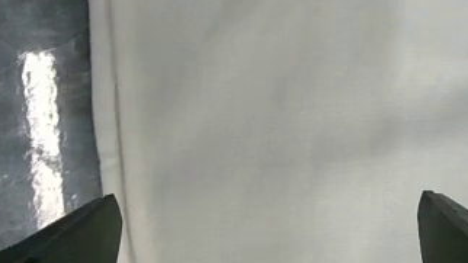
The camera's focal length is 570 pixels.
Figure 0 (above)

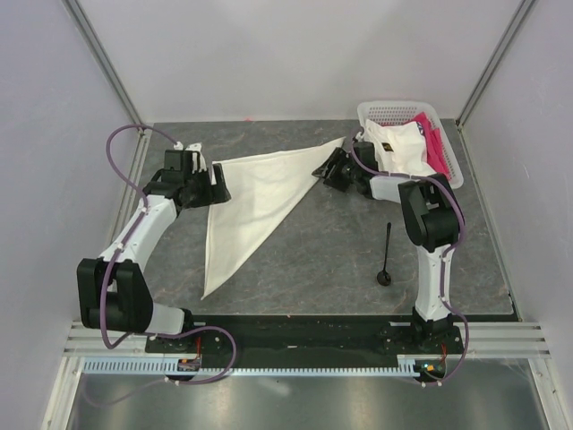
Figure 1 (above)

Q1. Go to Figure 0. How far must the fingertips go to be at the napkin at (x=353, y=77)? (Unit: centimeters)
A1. I estimate 13.9 cm.

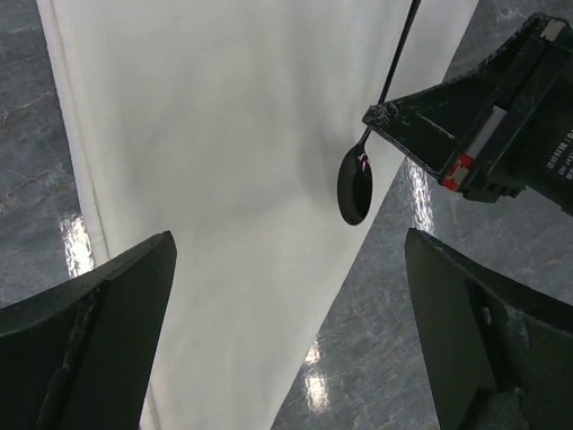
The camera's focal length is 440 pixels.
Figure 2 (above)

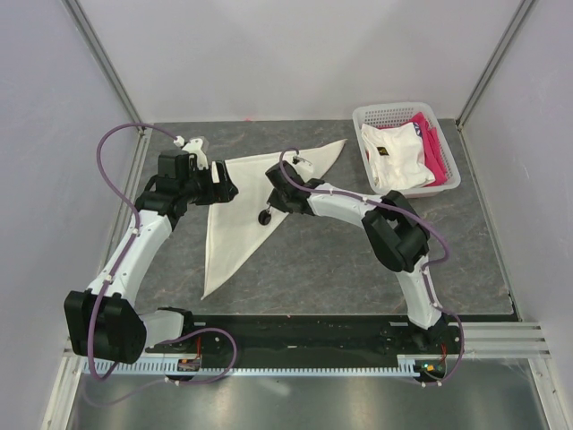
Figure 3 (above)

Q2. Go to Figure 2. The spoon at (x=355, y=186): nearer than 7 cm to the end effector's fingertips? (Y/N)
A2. N.

